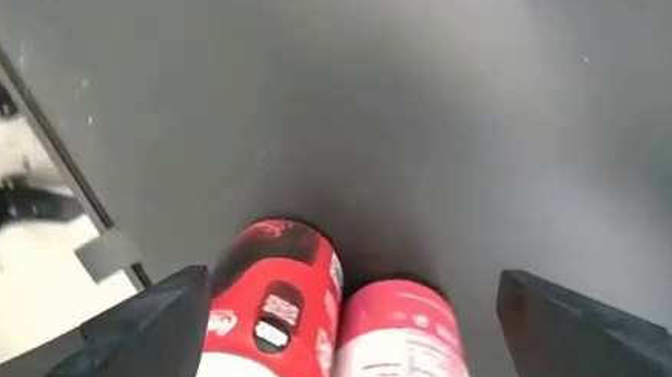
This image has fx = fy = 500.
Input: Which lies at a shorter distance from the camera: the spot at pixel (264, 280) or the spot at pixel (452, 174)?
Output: It looks like the spot at pixel (264, 280) is nearer.
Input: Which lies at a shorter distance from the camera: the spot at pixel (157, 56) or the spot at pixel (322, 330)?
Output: It looks like the spot at pixel (322, 330) is nearer.
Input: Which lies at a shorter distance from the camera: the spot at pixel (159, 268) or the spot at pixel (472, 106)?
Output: It looks like the spot at pixel (472, 106) is nearer.
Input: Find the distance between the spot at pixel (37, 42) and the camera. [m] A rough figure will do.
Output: It's 0.27 m away.
